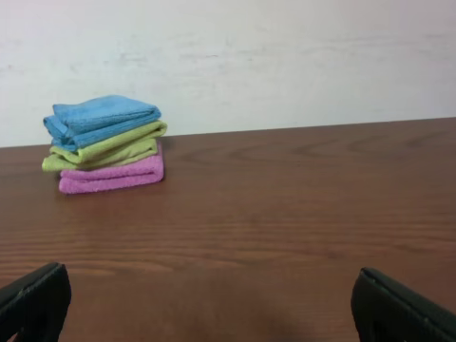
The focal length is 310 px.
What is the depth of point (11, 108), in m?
0.644
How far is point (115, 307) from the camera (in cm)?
28.8
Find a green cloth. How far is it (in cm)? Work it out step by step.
Location: (131, 146)
Opposite edges: (42, 167), (154, 139)
Apparent size = √((154 − 42)² + (167 − 139)²) = 115 px
Real size ≈ 17.8 cm
Distance = focal length × real size ÷ apparent size = 310 × 17.8 ÷ 115 = 48.0 cm
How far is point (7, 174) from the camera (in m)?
0.541
